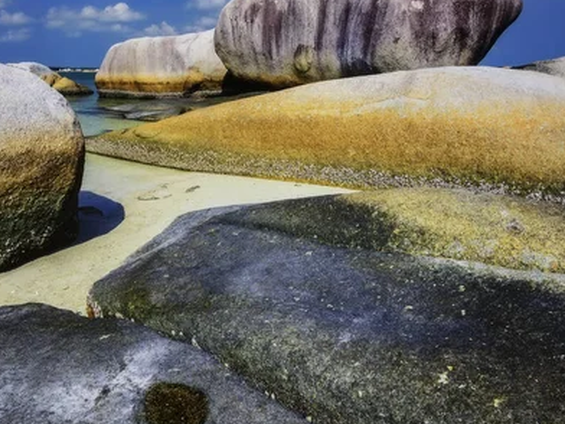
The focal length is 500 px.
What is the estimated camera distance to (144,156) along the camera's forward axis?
5564 mm

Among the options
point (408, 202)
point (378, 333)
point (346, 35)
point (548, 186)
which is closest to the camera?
point (378, 333)

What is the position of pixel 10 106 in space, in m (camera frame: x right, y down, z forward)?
(-1.57, -0.61, 2.75)

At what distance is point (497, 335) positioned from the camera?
4.52ft

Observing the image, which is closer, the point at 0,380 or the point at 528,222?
the point at 0,380

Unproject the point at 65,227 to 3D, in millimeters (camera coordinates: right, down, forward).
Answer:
(-1390, 97, 3114)

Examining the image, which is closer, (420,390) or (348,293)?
(420,390)

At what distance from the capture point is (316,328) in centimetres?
148

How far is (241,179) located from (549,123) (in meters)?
2.51

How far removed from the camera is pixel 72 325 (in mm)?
1616

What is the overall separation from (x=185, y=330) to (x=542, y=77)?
4184 mm

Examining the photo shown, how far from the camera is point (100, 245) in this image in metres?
3.18

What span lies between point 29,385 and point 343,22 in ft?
31.3

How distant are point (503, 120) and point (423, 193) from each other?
2086 millimetres

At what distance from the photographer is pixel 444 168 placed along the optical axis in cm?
400

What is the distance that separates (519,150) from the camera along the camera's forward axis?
3830mm

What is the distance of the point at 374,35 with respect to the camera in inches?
369

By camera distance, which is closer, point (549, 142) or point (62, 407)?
point (62, 407)

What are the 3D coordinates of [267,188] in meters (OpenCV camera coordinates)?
(-0.13, -0.21, 4.29)

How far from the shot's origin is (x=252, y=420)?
1.20 m

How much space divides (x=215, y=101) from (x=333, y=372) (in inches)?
510

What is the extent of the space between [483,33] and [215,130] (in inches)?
249

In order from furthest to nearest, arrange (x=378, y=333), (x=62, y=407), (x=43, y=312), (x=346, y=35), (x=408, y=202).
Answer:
(x=346, y=35) → (x=408, y=202) → (x=43, y=312) → (x=378, y=333) → (x=62, y=407)
